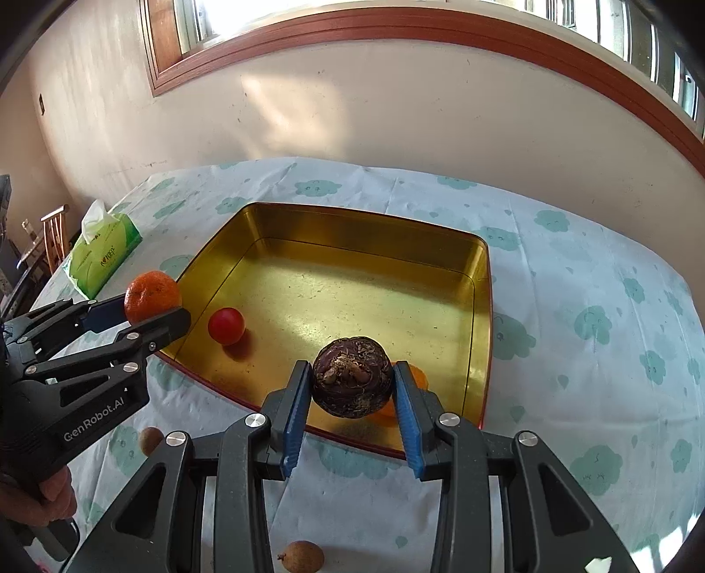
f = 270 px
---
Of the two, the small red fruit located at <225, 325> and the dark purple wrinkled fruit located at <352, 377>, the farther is the small red fruit.
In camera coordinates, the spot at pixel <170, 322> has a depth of 13.3cm.
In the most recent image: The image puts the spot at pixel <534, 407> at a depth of 15.8cm.
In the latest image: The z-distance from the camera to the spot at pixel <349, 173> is 37.3cm.
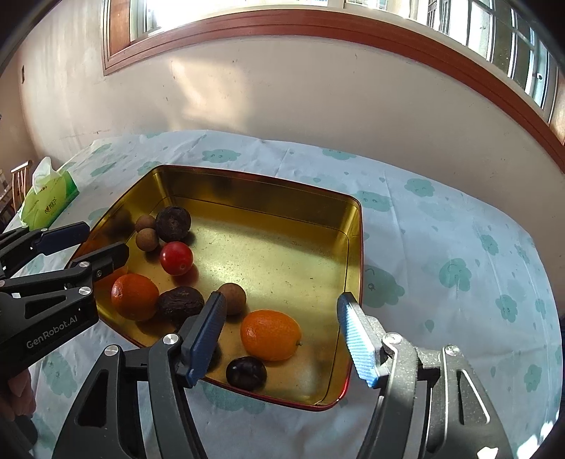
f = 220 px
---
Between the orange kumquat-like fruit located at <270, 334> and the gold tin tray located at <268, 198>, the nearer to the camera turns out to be the orange kumquat-like fruit.
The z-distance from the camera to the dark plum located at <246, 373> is 11.7cm.
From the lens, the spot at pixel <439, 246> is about 22.3cm away.
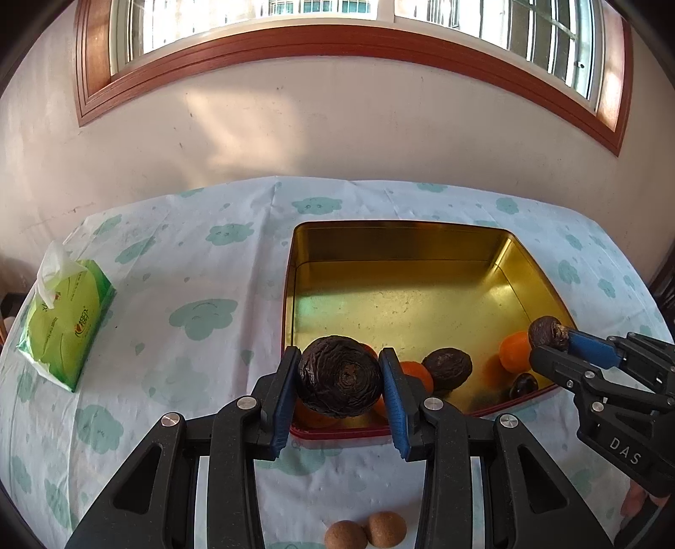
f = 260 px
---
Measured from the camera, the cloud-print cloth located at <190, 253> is 26.9cm away.
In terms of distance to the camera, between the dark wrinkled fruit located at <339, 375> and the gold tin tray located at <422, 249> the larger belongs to the gold tin tray.
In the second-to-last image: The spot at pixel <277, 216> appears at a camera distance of 23.9cm.
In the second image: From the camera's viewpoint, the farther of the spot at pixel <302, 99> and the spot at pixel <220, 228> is the spot at pixel <302, 99>.
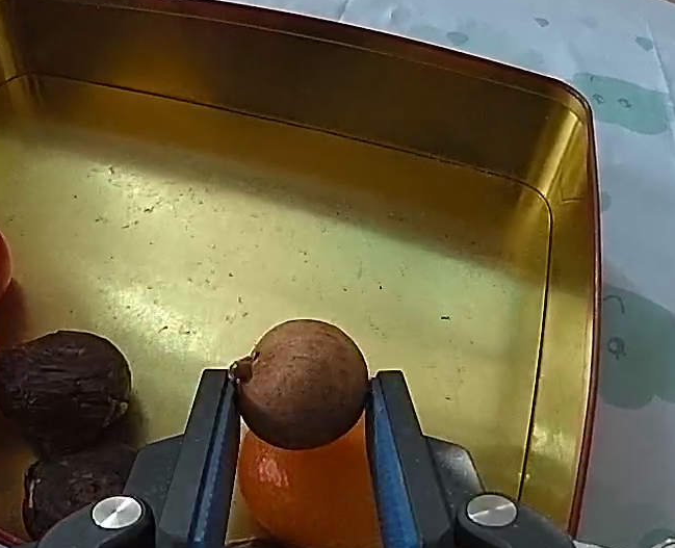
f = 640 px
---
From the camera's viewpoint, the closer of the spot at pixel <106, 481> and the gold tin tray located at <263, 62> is the spot at pixel <106, 481>.
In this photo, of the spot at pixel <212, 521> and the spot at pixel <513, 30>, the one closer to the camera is the spot at pixel <212, 521>.
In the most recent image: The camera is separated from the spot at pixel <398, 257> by 20.7cm.
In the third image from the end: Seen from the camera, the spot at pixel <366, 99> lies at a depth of 36.0cm.
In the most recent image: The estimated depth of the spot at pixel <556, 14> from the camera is 31.4cm.
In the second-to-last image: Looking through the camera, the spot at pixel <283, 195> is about 34.9cm away.
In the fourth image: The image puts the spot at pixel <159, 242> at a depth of 20.4cm.
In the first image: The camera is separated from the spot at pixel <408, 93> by 36.8cm.
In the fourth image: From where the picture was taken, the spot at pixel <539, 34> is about 29.9cm away.
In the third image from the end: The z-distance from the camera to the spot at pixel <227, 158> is 32.9cm.
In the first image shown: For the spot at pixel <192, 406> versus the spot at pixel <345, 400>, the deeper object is the spot at pixel <192, 406>.
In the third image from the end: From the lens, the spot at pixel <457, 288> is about 18.2cm away.
